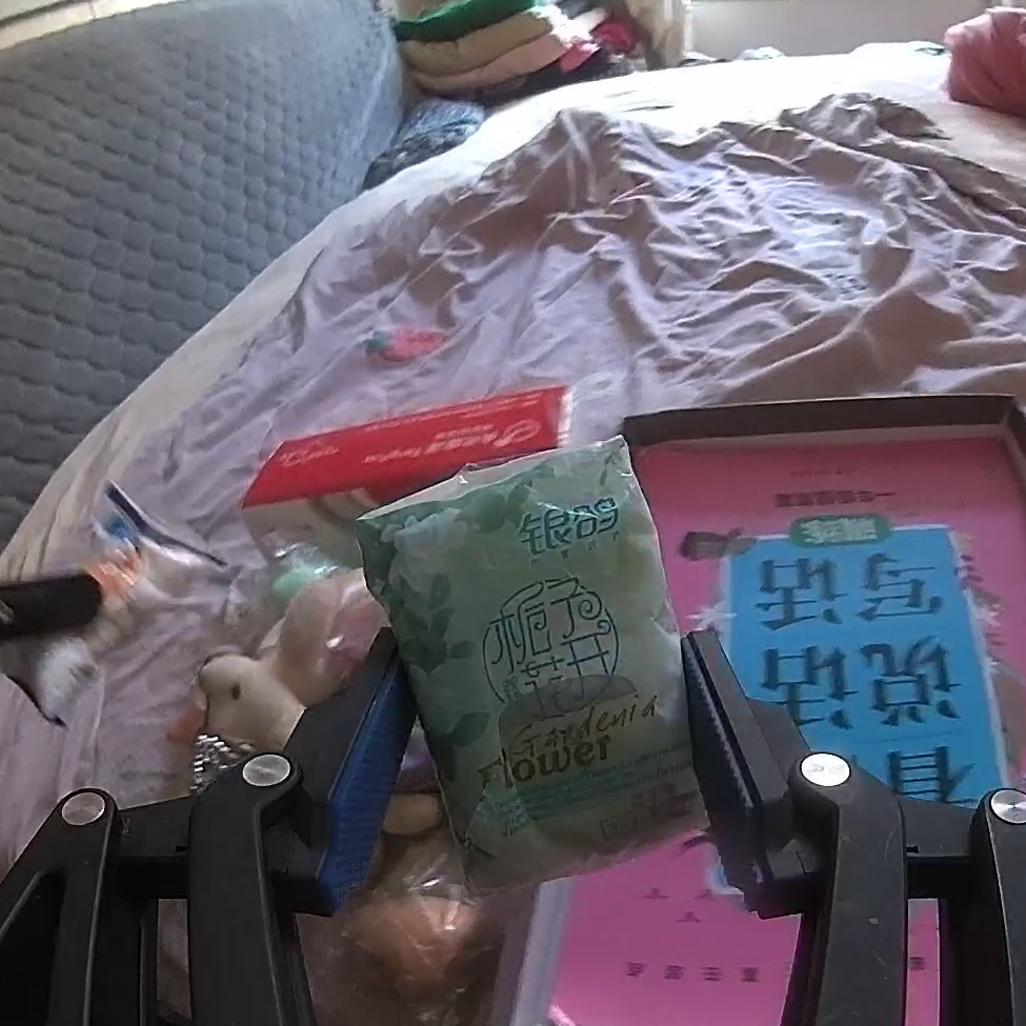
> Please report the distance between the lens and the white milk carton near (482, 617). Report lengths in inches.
I don't see the white milk carton anywhere in the frame.
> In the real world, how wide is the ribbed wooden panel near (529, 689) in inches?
There isn't a ribbed wooden panel in this view.
> Point to a red carton.
(408, 441)
> Point to the soft green tissue pack, then give the depth in inches.
(535, 651), 4.0 in
> What's the distance to the pink book near (861, 651) from the camera position in inches?
Around 9.5 in
